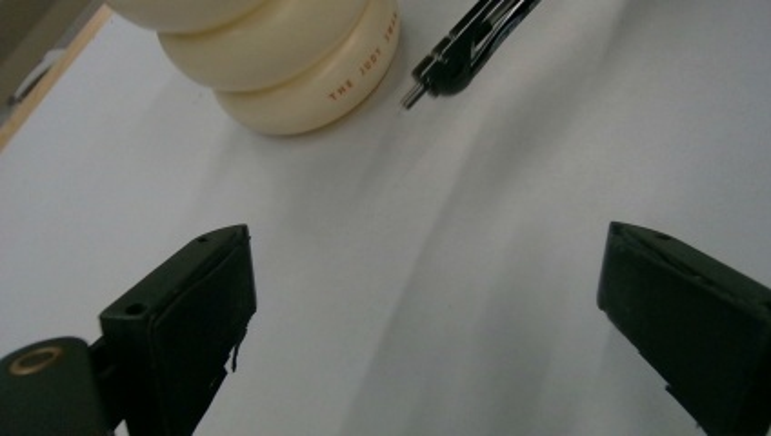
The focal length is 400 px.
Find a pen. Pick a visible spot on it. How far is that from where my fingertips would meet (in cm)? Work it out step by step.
Where the fingertips would meet: at (419, 244), depth ~ 11.4 cm
Pen: at (448, 68), depth ~ 11.9 cm
Forward = object depth - fingertip depth = 11.9 - 11.4 = 0.5 cm
Right of the fingertips ~ 0.9 cm
Down from the fingertips ~ -5.3 cm
Total distance = sqrt(forward**2 + right**2 + down**2) = sqrt(0.5**2 + 0.9**2 + (-5.3)**2) = 5.4 cm
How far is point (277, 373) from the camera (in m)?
0.153
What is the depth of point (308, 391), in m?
0.146
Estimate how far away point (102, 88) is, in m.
0.295
